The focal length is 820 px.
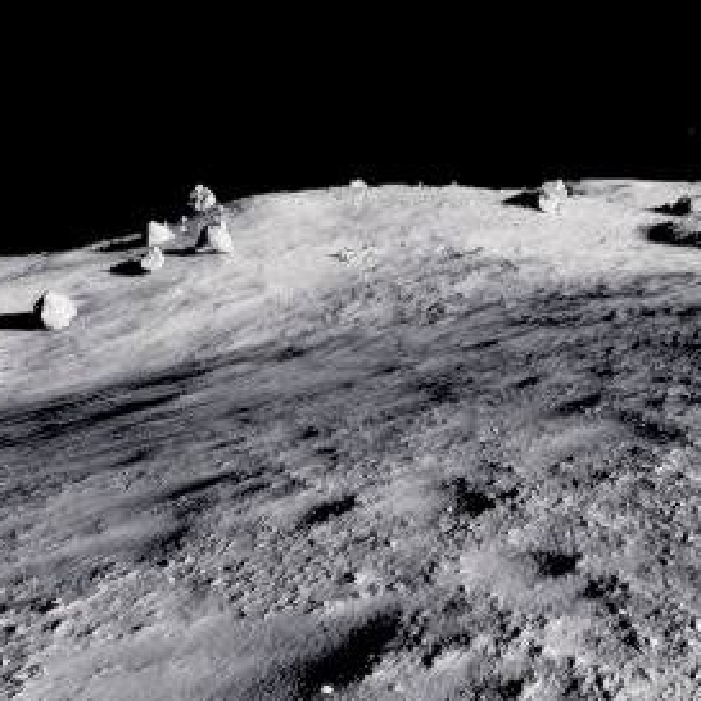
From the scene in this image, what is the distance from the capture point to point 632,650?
11.0 feet

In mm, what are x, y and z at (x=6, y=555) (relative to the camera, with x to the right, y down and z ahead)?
(-2517, 1508, 5915)

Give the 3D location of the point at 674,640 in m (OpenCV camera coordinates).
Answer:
(1.33, 1.21, 3.39)

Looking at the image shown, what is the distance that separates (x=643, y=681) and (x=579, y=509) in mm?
2179

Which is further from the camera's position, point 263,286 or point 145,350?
point 263,286

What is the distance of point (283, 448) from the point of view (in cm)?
888

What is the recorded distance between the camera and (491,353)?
1660cm

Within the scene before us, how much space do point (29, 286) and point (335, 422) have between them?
173ft

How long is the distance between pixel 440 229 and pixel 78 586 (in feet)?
221

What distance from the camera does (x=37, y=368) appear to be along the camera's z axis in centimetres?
3993

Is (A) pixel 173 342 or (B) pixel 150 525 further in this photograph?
(A) pixel 173 342

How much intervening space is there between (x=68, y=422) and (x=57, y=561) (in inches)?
491

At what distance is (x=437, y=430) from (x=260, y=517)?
299cm

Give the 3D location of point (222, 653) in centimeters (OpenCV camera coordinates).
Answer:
(-60, 140, 374)

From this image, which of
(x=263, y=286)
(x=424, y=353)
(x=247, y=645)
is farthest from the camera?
(x=263, y=286)

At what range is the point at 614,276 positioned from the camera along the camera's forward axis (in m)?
40.6

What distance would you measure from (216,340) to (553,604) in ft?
122

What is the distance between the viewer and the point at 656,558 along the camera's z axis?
168 inches

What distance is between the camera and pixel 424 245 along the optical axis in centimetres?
6440

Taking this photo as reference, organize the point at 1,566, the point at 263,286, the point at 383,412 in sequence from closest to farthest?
1. the point at 1,566
2. the point at 383,412
3. the point at 263,286

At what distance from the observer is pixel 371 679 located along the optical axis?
3.34 meters

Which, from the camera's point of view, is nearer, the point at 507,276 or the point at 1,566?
the point at 1,566

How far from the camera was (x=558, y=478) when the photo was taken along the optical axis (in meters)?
6.03
